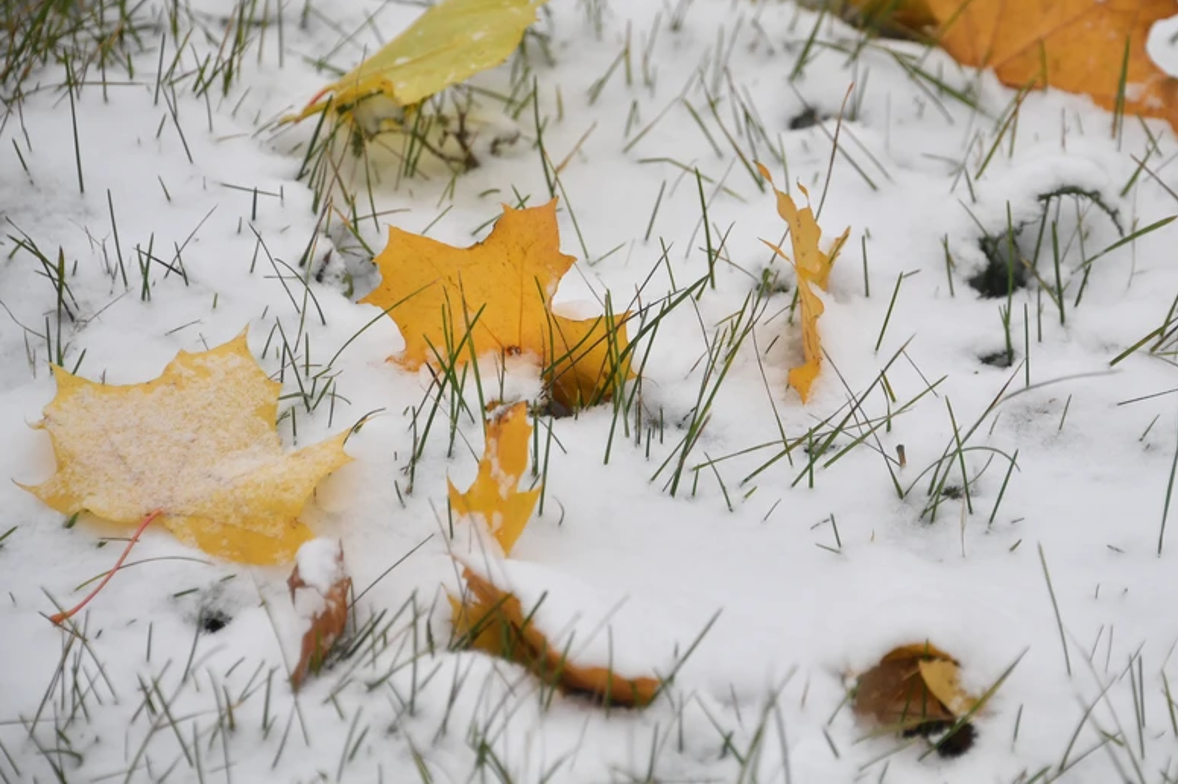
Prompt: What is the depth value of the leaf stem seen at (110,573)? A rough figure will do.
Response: about 47cm

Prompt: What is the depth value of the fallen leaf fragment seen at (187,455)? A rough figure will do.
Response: about 50cm

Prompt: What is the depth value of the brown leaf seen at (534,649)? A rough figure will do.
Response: about 47cm

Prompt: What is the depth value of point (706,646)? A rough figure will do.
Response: about 47cm

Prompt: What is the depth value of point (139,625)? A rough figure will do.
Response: about 47cm

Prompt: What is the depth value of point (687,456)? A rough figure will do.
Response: about 53cm

